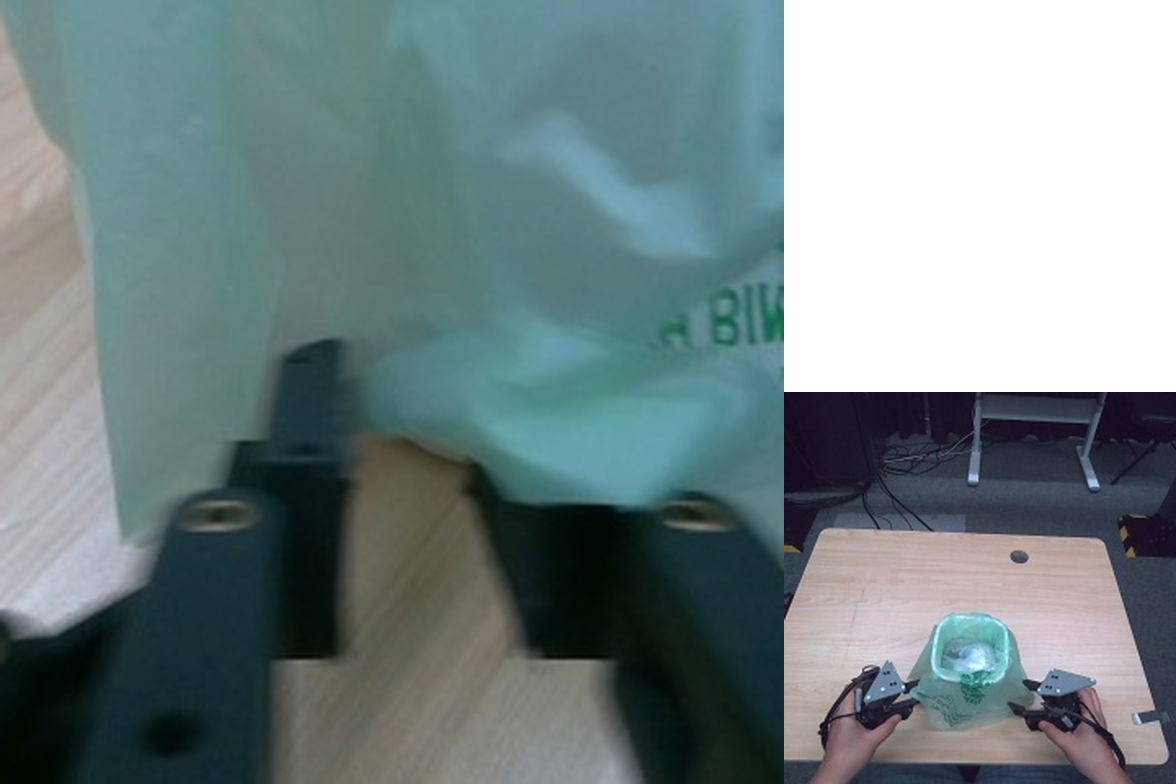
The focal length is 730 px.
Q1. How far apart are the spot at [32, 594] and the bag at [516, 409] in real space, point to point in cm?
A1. 12.2

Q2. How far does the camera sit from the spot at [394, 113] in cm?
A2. 8.3

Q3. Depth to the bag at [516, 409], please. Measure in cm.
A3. 8.8

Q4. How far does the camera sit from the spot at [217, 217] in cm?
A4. 11.6

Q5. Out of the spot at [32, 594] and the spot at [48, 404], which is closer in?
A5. spot at [32, 594]

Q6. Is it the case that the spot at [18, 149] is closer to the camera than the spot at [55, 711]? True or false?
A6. false

